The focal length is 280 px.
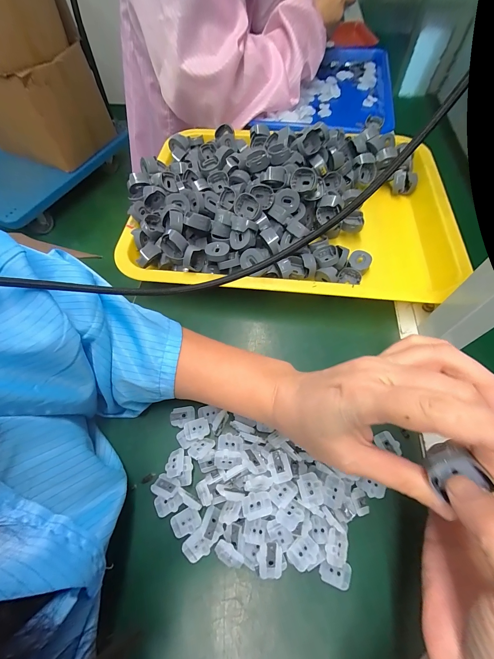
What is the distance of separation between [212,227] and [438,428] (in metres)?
0.27

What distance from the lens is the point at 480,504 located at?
120mm

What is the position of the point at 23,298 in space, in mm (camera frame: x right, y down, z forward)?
(-140, -20, 174)

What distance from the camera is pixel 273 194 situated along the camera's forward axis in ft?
1.02

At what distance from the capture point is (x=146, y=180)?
1.124ft

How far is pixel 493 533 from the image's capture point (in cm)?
11.2

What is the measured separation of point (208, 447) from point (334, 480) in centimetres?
10.4

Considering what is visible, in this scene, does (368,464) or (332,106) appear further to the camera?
(332,106)

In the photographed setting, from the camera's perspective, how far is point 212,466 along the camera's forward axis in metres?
0.23

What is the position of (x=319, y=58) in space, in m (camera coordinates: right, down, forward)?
(0.125, -0.464, 0.477)

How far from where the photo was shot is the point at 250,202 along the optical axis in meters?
0.30

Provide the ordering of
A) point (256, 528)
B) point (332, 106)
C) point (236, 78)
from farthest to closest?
point (332, 106) > point (236, 78) > point (256, 528)

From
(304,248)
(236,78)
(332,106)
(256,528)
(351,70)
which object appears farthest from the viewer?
(351,70)

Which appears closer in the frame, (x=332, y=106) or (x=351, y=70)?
(x=332, y=106)

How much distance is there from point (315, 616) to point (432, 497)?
0.13m

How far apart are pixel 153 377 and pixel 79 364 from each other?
52 millimetres

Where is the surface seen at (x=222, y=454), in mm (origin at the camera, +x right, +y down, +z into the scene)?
(-20, 100, 223)

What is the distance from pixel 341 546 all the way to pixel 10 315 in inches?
10.60

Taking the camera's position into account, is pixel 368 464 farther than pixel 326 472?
No

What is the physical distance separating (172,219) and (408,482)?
294mm

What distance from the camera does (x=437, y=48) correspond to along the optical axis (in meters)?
1.63

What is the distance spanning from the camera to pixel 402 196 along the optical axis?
390 mm

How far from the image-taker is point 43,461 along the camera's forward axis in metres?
0.17
